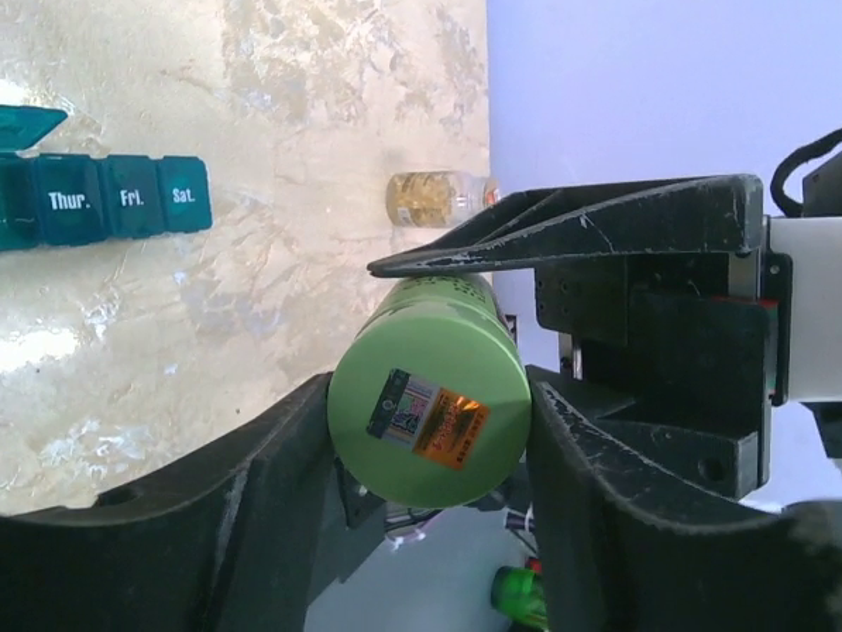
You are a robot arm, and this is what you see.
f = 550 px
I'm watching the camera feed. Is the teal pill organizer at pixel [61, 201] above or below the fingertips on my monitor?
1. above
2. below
1

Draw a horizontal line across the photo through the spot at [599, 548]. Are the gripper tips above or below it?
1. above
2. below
1

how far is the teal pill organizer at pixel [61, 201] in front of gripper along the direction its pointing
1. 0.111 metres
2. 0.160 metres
1

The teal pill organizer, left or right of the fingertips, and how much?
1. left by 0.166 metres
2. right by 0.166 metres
1

